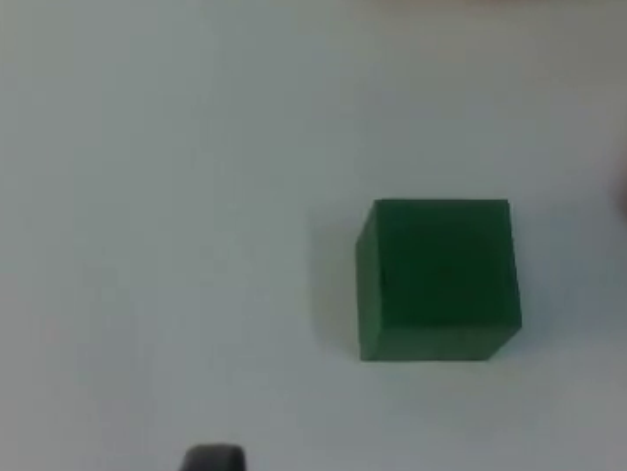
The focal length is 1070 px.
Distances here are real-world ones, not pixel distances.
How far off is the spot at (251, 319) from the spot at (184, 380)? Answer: Best guess: 3.5 cm.
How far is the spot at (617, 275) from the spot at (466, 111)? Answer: Close to 9.2 cm.
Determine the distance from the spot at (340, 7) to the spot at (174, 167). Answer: The distance is about 10.8 cm.
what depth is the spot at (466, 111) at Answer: Roughly 46.1 cm.
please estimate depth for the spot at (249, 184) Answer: Its depth is about 43.5 cm.
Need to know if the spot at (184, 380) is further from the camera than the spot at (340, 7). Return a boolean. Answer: False
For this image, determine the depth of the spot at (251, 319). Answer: About 41.3 cm.
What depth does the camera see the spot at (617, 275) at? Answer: 43.8 cm or so.
